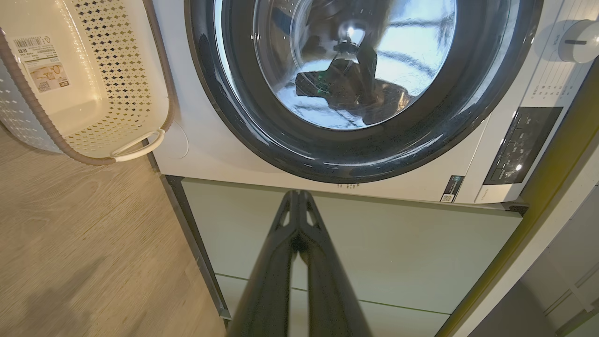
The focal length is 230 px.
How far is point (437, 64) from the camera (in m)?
0.34
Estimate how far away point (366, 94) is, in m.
0.38
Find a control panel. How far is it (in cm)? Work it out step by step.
Pixel: (522, 144)
Opposite edges: (499, 184), (541, 107)
Apparent size = sqrt((541 - 499)^2 + (184 - 107)^2) = 88 px
Physical size ≈ 14.2 cm
Distance from the camera = focal length * physical size / apparent size = 230 * 14.2 / 88 = 37.1 cm
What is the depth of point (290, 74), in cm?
39.4
